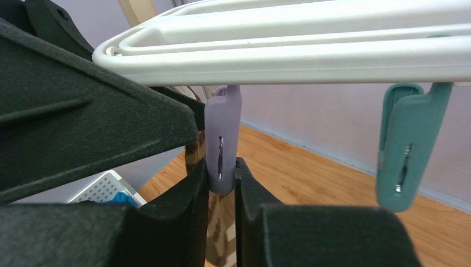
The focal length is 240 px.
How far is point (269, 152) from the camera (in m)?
0.680
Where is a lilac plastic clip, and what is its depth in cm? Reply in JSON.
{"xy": [223, 108], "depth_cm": 10.5}
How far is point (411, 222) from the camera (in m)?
0.465
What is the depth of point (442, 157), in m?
0.438
